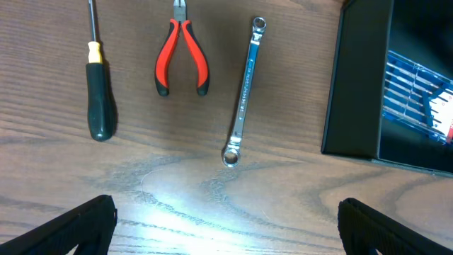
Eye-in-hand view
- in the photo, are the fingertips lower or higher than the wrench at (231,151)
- The fingertips are lower in the photo.
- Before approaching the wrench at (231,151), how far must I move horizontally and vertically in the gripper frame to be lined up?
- Go 0.4 cm to the right and 5.7 cm down.
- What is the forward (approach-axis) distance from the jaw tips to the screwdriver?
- Approximately 12.9 cm.
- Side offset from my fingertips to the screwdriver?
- Maybe 11.9 cm to the left.
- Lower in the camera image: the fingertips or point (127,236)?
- In the camera image, point (127,236) appears lower than the fingertips.
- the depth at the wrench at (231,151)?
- The wrench sits about 24.3 cm away.
